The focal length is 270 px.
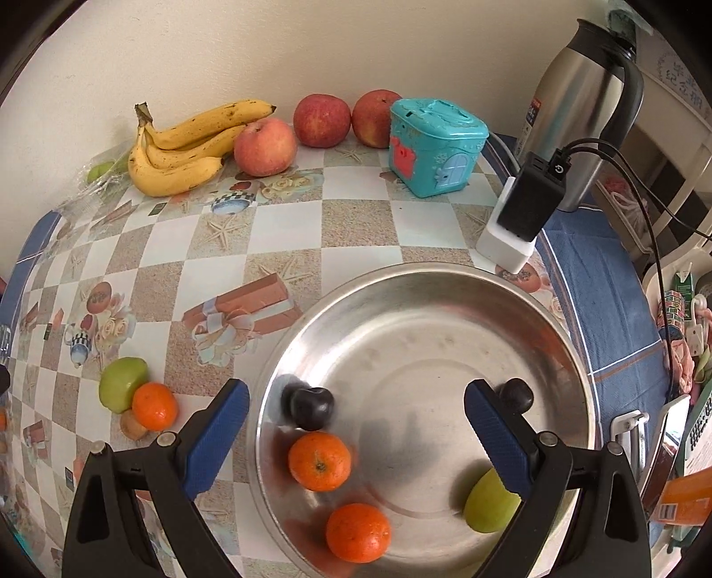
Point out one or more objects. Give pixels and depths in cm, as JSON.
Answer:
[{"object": "green fruit", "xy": [490, 507], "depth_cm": 10.5}, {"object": "steel bowl", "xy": [445, 285], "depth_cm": 18.7}, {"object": "teal box", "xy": [434, 144], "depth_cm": 20.6}, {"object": "kiwi", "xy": [133, 428], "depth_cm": 13.1}, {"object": "power strip", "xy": [512, 236], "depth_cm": 20.8}]

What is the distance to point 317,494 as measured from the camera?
0.135 meters

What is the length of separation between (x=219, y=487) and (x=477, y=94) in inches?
22.00

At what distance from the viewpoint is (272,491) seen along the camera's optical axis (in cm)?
11.6

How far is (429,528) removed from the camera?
0.404ft

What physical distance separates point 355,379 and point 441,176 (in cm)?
19.8

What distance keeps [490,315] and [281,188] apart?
235 millimetres

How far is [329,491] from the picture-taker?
0.451 ft

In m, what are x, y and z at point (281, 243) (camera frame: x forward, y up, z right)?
(0.232, 0.041, -0.065)

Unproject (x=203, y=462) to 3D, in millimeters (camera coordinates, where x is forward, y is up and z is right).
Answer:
(62, -52, -47)

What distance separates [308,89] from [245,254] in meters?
0.276

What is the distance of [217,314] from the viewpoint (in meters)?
0.198

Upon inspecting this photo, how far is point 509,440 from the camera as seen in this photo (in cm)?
6.6

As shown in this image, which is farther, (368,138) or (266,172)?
(368,138)

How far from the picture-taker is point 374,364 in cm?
18.2

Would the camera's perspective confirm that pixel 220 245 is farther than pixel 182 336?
Yes

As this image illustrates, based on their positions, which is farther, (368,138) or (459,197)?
(368,138)

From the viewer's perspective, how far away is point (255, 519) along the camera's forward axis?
0.124 metres
